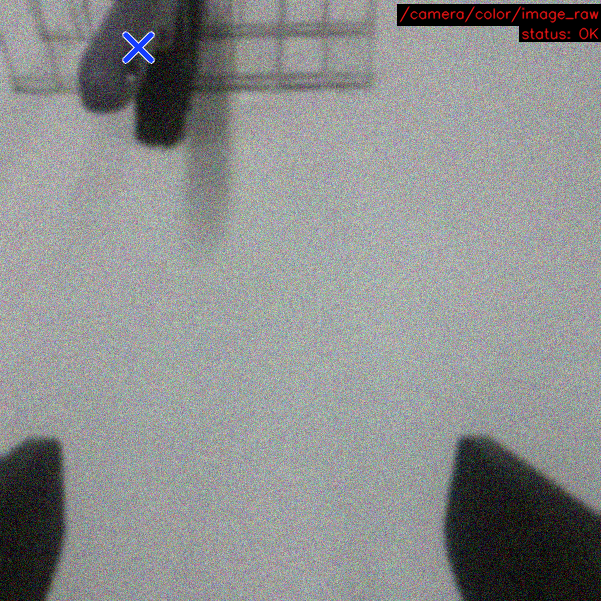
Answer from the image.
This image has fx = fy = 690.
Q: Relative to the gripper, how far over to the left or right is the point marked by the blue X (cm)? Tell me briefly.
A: Around 5.7 cm to the left.
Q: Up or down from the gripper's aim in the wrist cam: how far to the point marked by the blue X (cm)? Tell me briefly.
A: Move 7.0 cm up.
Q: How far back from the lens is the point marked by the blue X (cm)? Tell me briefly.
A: That's 37.5 cm.
